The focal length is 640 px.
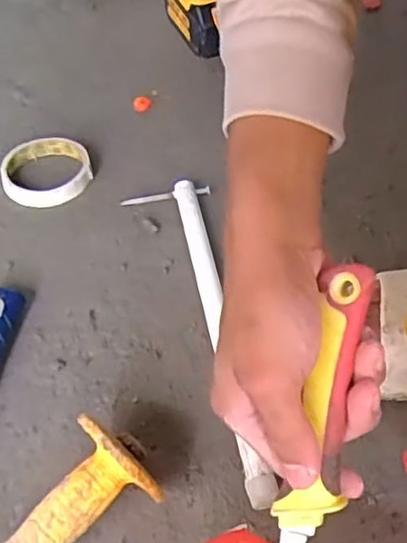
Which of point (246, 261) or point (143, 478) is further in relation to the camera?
point (143, 478)

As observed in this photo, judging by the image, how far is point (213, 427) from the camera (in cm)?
53.2

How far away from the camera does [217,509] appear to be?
492 millimetres

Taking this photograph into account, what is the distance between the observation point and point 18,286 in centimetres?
61.8

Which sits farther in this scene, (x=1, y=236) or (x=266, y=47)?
(x=1, y=236)

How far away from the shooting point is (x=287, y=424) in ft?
0.913

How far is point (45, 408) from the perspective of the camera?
544mm

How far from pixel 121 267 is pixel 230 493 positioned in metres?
0.246

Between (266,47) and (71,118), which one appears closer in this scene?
(266,47)

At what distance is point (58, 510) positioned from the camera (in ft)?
1.456

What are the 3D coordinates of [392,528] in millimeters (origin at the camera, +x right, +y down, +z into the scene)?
(143, 195, 468)

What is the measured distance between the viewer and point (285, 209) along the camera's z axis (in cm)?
30.4

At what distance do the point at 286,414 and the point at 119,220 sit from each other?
433 millimetres

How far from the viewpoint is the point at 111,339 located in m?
0.586

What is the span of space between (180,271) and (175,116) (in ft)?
0.780

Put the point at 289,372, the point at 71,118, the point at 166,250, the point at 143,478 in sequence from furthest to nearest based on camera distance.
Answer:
1. the point at 71,118
2. the point at 166,250
3. the point at 143,478
4. the point at 289,372

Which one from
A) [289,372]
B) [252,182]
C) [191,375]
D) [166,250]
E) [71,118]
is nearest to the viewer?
[289,372]

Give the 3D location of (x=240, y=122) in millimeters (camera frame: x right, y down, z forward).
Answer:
(18, -71, 311)

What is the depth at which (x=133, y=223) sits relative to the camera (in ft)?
2.208

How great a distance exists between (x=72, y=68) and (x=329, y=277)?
24.91 inches

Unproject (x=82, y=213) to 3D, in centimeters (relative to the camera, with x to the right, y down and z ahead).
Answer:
(-12.5, -5.9, 67.8)

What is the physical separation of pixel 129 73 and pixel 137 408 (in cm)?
46.4

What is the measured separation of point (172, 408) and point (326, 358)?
10.76 inches
